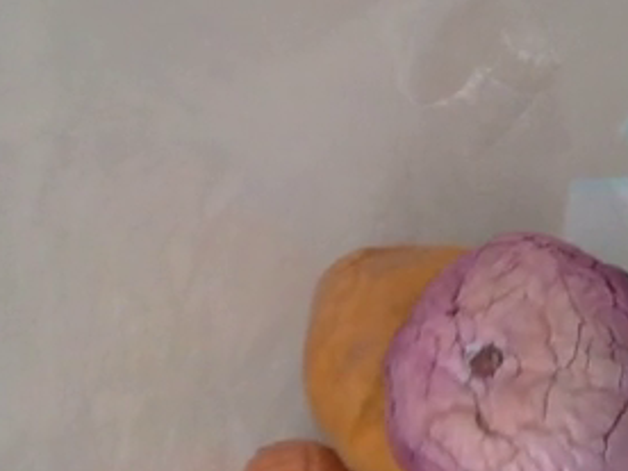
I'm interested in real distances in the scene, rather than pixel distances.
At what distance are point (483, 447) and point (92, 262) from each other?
21.5 centimetres

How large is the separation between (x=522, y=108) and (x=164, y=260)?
5.63 inches

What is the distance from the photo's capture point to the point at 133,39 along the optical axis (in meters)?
0.366

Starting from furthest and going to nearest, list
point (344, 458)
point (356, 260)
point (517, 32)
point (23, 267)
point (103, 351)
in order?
point (23, 267) > point (103, 351) > point (517, 32) > point (356, 260) > point (344, 458)

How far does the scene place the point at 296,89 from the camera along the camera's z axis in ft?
1.068

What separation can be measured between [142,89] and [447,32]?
0.414ft

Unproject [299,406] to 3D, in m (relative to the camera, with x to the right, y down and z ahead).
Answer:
(-0.005, 0.058, 0.303)

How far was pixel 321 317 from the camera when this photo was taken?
25.0cm

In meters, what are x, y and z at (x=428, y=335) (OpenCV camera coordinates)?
(0.025, 0.022, 0.192)

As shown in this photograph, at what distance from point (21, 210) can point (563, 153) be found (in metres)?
0.223

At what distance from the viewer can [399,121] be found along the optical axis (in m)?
0.304

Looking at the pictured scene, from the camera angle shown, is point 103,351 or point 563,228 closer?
point 563,228

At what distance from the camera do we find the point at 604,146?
0.884 ft

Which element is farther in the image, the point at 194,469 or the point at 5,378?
the point at 5,378

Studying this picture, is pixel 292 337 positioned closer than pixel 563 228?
No

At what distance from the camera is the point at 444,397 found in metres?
0.185

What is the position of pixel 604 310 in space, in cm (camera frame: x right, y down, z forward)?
(6.0, 1.6, 18.1)

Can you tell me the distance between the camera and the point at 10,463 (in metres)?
0.357

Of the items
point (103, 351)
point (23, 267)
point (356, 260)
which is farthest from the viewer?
point (23, 267)

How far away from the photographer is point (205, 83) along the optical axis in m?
0.345

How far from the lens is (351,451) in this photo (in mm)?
229

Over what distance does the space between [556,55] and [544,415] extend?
144mm

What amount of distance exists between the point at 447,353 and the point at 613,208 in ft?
0.344
